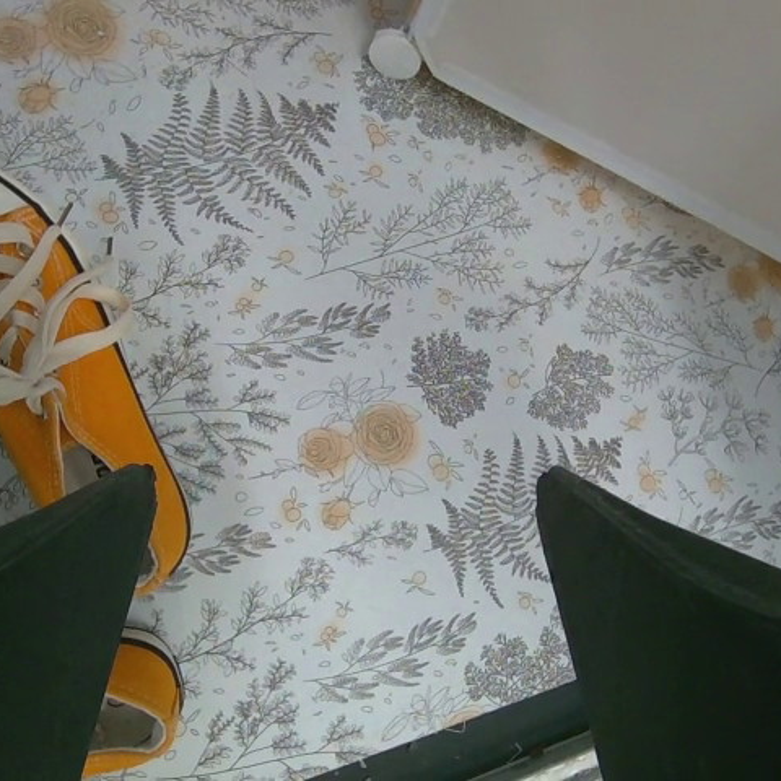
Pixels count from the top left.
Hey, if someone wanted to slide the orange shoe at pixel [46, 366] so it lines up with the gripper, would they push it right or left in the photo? right
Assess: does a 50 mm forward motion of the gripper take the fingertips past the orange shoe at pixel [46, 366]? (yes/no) No.
